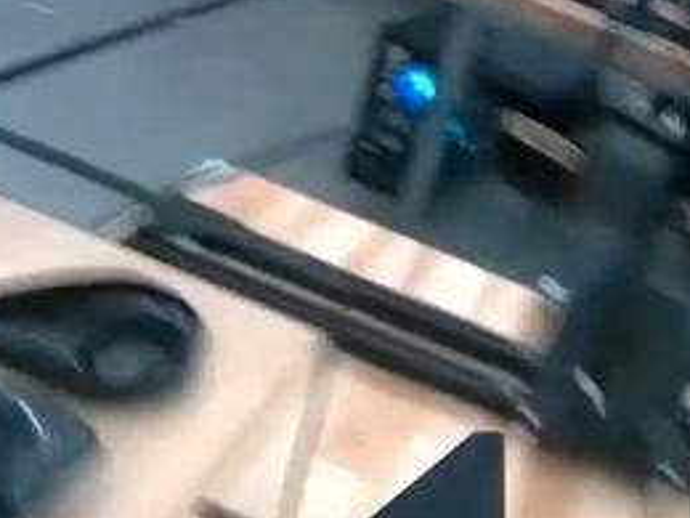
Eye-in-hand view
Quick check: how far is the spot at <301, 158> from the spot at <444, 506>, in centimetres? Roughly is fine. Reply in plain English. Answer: The distance is about 270 centimetres.
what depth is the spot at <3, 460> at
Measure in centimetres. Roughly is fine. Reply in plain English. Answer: About 28 centimetres from the camera.
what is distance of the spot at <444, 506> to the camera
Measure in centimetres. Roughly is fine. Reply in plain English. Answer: About 8 centimetres.
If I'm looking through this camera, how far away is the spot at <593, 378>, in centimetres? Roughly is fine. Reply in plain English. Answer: It's about 59 centimetres away.
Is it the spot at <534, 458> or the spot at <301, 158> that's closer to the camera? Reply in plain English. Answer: The spot at <534, 458> is closer to the camera.
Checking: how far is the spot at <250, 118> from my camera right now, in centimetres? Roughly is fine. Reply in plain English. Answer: Around 293 centimetres.
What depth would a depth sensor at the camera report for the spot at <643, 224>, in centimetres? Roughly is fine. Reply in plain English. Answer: The depth is 26 centimetres.
